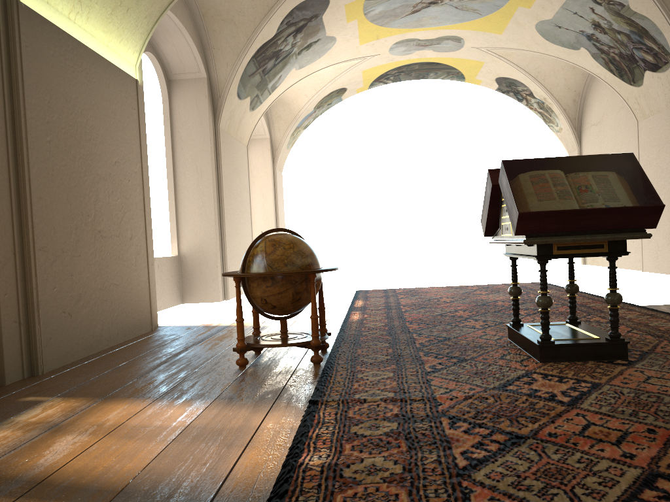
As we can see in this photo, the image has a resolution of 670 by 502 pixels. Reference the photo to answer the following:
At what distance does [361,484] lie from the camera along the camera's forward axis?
9.58 feet

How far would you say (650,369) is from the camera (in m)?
4.95

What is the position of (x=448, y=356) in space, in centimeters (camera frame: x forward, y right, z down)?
(593, 116, 96)

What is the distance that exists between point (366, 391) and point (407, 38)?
1565 centimetres

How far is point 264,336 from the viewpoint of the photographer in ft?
21.5

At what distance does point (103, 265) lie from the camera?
7.74 metres

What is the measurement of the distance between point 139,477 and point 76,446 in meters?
0.85

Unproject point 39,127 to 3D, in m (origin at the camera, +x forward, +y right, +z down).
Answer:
(6.41, -3.26, -1.49)

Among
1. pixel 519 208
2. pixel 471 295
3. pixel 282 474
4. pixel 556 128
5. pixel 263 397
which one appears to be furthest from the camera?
pixel 556 128

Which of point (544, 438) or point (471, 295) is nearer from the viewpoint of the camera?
point (544, 438)

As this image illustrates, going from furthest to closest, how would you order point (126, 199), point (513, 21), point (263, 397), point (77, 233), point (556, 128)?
point (556, 128), point (513, 21), point (126, 199), point (77, 233), point (263, 397)

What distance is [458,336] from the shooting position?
23.4ft

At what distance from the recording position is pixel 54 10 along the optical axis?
6.84 metres

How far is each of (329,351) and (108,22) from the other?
217 inches

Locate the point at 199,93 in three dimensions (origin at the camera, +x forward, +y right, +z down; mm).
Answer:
(13458, -3150, -3920)

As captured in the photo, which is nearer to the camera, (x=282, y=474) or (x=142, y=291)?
(x=282, y=474)

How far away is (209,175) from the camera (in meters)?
13.5

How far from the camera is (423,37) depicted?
18.0 meters

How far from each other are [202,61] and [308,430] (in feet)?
37.0

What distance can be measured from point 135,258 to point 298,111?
43.6ft

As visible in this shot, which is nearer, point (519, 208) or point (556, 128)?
point (519, 208)

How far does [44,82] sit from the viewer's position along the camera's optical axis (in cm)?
656

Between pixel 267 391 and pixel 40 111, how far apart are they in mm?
4150
